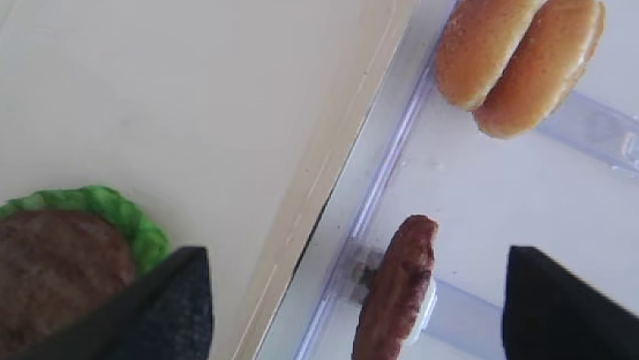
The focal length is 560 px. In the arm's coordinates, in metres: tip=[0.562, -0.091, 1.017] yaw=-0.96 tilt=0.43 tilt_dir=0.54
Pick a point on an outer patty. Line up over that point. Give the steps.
Outer patty: at (58, 263)
Where the gripper would land: (343, 225)
Offset right in the picture ≈ -0.154 m
Offset up in the picture ≈ -0.019 m
Picture right, in the arm's axes = (cos(yaw), sin(yaw)) = (cos(-0.96), sin(-0.96)) = (0.574, -0.819)
Picture up, in the arm's axes = (-sin(yaw), cos(yaw)) = (0.819, 0.574)
Move = offset right × picture right + offset up × picture up = -0.154 × (0.574, -0.819) + (-0.019) × (0.819, 0.574) = (-0.104, 0.115) m
Goal = tip + move = (0.562, -0.091) + (-0.104, 0.115) = (0.458, 0.024) m
Distance to move = √((-0.104)² + 0.115²) = 0.155 m
Lined up already (within 0.02 m)? 0.155 ≥ 0.02, so no
